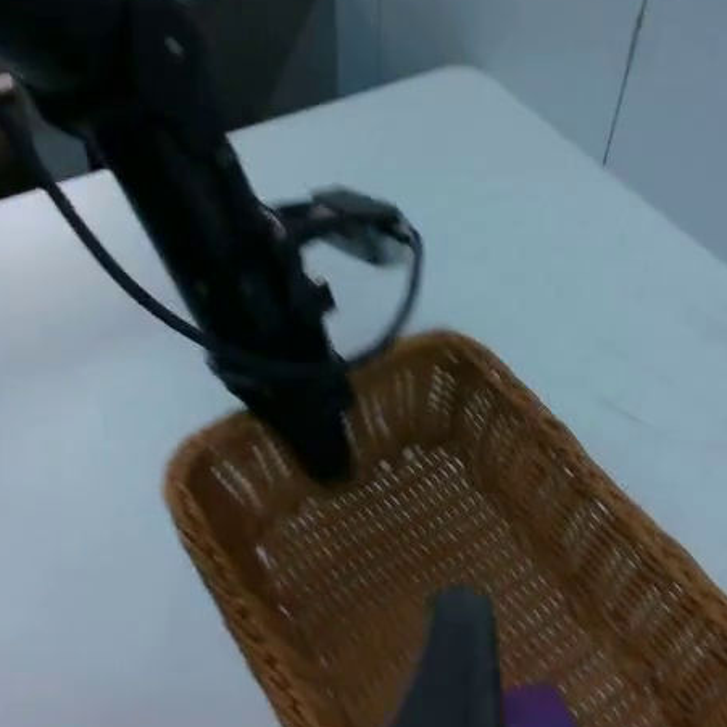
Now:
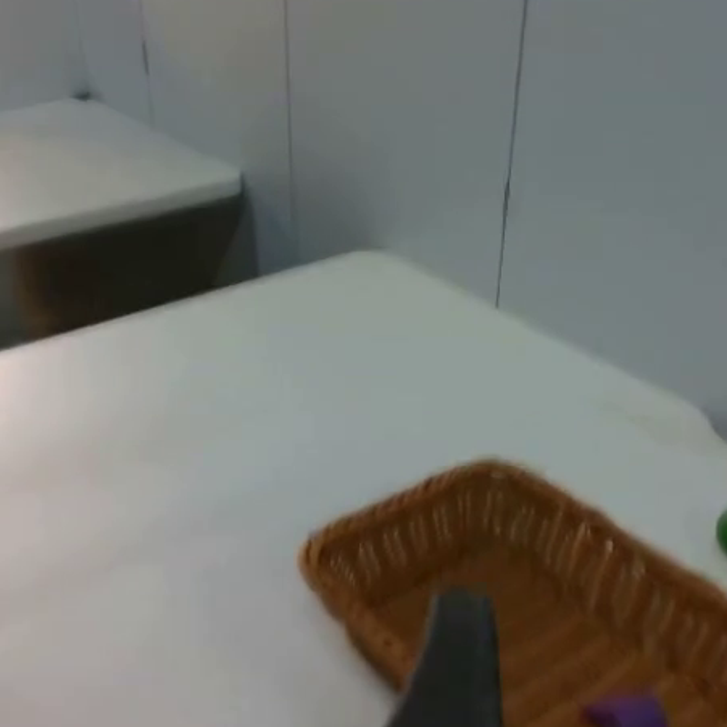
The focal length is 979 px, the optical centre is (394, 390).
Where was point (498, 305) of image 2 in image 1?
[606, 166]
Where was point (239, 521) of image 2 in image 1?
hidden
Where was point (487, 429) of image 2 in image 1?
[570, 349]
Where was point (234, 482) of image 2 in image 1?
hidden
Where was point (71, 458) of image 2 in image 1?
[102, 344]
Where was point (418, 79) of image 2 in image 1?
out of view
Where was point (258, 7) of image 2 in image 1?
out of view
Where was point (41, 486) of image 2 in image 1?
[66, 379]
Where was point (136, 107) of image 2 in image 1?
out of view
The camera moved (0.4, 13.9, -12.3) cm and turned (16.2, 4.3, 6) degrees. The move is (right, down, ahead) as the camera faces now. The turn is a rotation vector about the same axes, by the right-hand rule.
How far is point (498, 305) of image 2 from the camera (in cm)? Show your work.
In image 1: (606, 166)
Lens distortion: small
Without the rotation = (606, 166) rotated by (-16.2, -4.3, -6) degrees = (516, 431)
Parallax in y = 431 - 305 = 126 px
Pixels from centre = 431 - 390 = 41 px
Depth = (focal length * move down - pixels from centre * move ahead) / parallax = (979 * 13.9 - 41 * (-12.3)) / 126 = (13608.1 - (-504.3)) / 126 = 14112.4 / 126 = 112.0 cm
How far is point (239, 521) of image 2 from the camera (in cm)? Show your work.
In image 1: hidden, so can't triangulate
Depth ~ 75.5 cm
